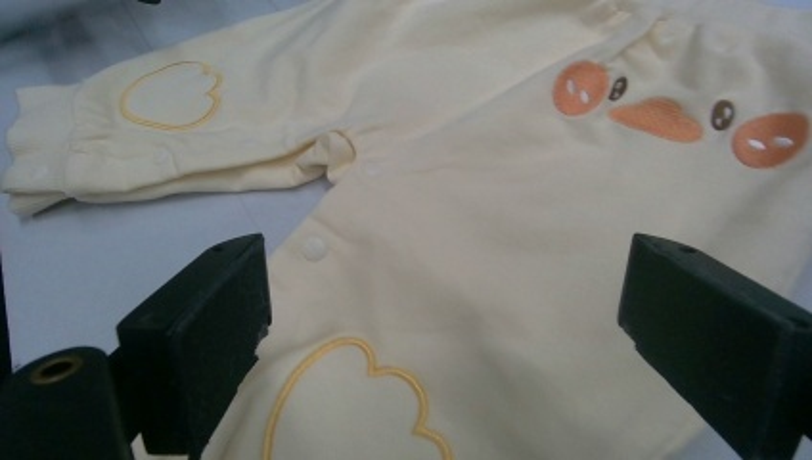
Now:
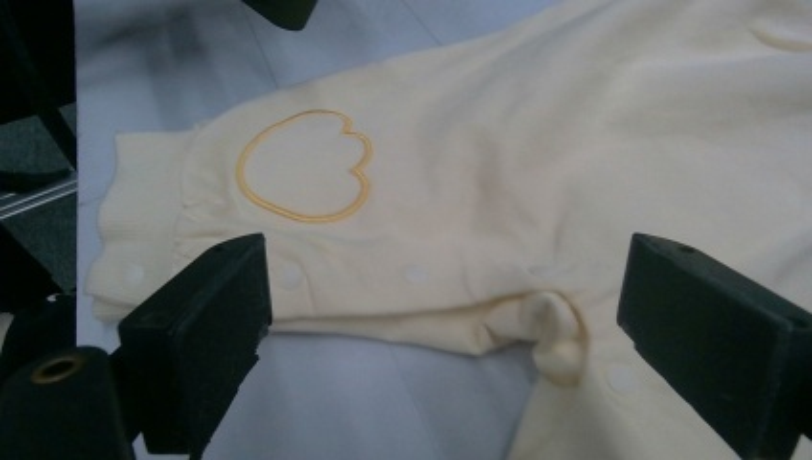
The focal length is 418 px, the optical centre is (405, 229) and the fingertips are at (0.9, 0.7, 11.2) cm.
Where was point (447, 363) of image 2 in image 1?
[277, 197]
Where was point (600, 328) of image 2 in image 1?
[364, 148]
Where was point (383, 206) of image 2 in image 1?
[230, 110]
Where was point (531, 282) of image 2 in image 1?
[322, 130]
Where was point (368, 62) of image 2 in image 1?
[221, 26]
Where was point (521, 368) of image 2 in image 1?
[322, 187]
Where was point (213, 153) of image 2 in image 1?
[98, 94]
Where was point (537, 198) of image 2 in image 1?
[335, 89]
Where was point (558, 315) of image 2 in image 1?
[332, 141]
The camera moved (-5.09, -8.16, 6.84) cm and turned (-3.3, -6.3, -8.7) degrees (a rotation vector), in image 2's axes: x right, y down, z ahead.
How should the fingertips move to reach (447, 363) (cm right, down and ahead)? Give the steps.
In image 1: (277, 197)
Lens distortion: small
Corrected for the turn = (277, 197) rotated by (3.3, 6.3, 8.7) degrees = (333, 159)
Disparity in y = 159 - 363 = -204 px
Pixels from centre = 159 - 229 = -70 px
Depth = (focal length · move down - pixels from centre · move ahead) / disparity = (418 · (-8.16) - (-70) · 6.84) / (-204) = (-3410.88 - (-478.8)) / (-204) = -2932.08 / (-204) = 14.4 cm
Right of the camera = (x - centre x) · depth / focal length = (447 - 405) · 14.4 / 418 = 1.4 cm
Down from the camera = (y - centre y) · depth / focal length = (363 - 229) · 14.4 / 418 = 4.6 cm
Offset = (right, down, depth) - fingertips = (1.4, 4.6, 14.4) - (0.9, 0.7, 11.2) = (0.5, 3.9, 3.2) cm
Between the fingers? no
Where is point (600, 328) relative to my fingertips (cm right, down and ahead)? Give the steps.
In image 1: (364, 148)
Lens distortion: small
Corrected for the turn = (364, 148) rotated by (3.3, 6.3, 8.7) degrees = (424, 121)
Disparity in y = 121 - 328 = -207 px
Pixels from centre = 121 - 229 = -108 px
Depth = (focal length · move down - pixels from centre · move ahead) / disparity = (418 · (-8.16) - (-108) · 6.84) / (-207) = (-3410.88 - (-738.72)) / (-207) = -2672.16 / (-207) = 12.9 cm
Right of the camera = (x - centre x) · depth / focal length = (600 - 405) · 12.9 / 418 = 6.0 cm
Down from the camera = (y - centre y) · depth / focal length = (328 - 229) · 12.9 / 418 = 3.1 cm
Offset = (right, down, depth) - fingertips = (6.0, 3.1, 12.9) - (0.9, 0.7, 11.2) = (5.1, 2.4, 1.7) cm
Between the fingers? no
